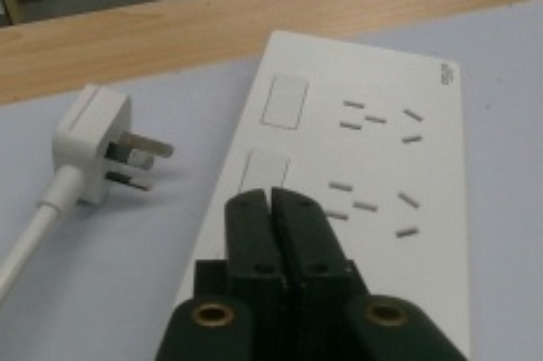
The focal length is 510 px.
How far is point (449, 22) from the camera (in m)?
0.28
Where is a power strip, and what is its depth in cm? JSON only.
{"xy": [348, 133], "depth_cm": 19.5}
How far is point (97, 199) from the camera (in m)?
0.20
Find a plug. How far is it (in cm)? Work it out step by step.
Position in the image: (97, 149)
Endpoints: (69, 109), (141, 190)
Apparent size = sqrt((141 - 69)^2 + (190 - 109)^2) = 108 px
Actual size ≈ 3.9 cm
Depth = focal length * actual size / apparent size = 510 * 3.9 / 108 = 18.4 cm
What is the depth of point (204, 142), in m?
0.22
